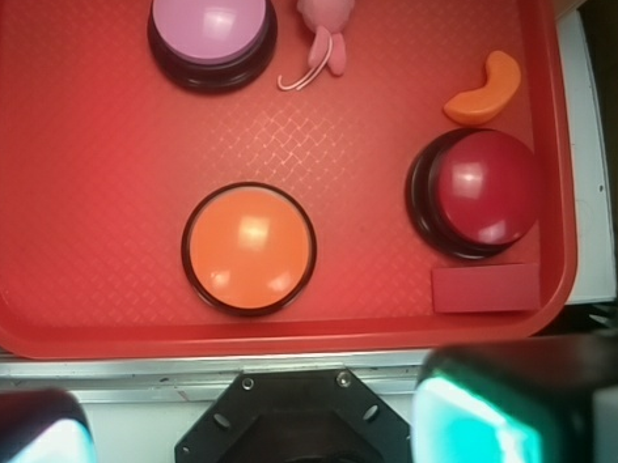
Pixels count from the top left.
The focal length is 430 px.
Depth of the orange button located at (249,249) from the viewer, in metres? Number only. 0.254
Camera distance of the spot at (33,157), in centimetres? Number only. 27.5
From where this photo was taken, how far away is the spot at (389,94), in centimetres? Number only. 30.7
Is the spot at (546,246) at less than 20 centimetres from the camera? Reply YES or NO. NO
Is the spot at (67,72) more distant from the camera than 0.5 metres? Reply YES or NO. NO
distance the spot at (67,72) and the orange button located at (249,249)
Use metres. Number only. 0.181
